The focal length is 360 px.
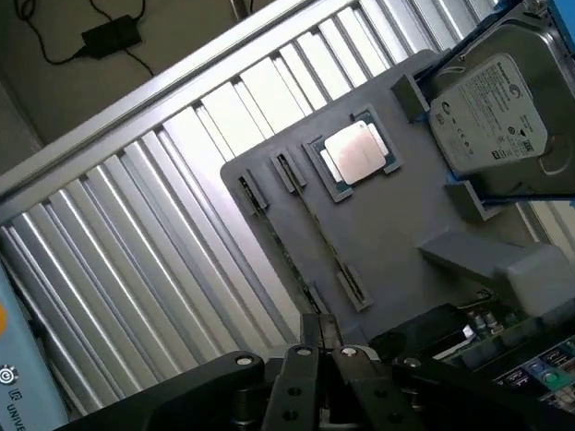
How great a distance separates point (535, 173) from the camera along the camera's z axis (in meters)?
0.209

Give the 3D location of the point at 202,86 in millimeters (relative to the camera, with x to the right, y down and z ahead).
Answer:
(-73, -112, 315)

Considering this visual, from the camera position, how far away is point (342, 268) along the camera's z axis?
0.982 ft

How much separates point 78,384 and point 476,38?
0.410 metres

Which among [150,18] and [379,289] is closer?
[379,289]

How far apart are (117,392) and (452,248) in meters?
0.316

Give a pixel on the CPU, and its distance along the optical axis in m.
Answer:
(358, 155), 0.294 m

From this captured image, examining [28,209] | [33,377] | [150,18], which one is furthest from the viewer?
[150,18]

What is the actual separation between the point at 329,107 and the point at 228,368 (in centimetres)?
25.4

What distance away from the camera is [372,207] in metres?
0.309

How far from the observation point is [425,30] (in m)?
0.312

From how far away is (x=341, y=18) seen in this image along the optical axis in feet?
1.023

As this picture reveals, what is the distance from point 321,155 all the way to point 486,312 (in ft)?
0.548

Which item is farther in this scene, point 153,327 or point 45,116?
point 45,116

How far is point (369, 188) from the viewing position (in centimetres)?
30.8

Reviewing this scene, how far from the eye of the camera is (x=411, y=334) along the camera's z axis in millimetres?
266

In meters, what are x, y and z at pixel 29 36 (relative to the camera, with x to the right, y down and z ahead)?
(-0.827, -0.575, 1.165)

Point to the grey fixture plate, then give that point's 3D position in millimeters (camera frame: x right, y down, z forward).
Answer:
[391, 226], at (89, 9, 310)

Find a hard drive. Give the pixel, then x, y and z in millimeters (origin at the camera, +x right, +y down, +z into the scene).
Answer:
[493, 114], at (124, -61, 218)

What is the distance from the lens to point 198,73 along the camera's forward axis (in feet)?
1.050

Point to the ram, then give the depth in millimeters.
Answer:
(322, 232), 307 millimeters
